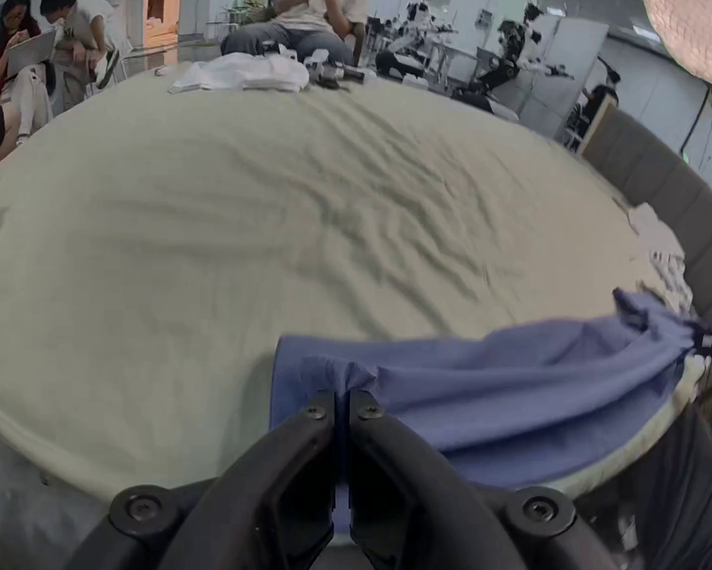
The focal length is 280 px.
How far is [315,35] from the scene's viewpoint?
93.8 centimetres

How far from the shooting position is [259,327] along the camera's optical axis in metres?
0.187

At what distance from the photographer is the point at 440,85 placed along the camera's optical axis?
10.632ft

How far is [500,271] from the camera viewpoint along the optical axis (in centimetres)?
28.7

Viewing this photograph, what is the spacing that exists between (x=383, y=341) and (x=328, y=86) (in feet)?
2.321

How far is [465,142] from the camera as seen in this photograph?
0.549 meters

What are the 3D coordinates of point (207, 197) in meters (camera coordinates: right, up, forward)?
(-0.154, 0.090, 0.257)

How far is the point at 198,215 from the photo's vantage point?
0.784 ft

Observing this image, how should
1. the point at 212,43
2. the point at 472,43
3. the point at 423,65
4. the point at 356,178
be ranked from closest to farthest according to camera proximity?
the point at 356,178 → the point at 472,43 → the point at 423,65 → the point at 212,43

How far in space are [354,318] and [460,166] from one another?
37.3 centimetres

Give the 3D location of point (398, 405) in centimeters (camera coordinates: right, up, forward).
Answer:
(2.3, -6.5, 14.2)

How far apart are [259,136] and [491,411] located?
1.409ft

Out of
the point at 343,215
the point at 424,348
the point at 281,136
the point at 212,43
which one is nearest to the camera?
the point at 424,348

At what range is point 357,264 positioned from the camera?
24.4 cm

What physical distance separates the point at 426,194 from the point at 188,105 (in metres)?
0.486

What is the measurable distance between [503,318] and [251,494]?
25.4 centimetres

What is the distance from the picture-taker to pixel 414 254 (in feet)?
0.884

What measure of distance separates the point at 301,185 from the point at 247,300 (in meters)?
0.163

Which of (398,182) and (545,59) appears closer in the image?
(398,182)

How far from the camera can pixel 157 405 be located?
13.6 cm

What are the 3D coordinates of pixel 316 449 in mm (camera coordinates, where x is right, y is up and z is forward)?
(-11, -50, 75)

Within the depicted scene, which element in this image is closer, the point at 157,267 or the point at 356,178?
the point at 157,267
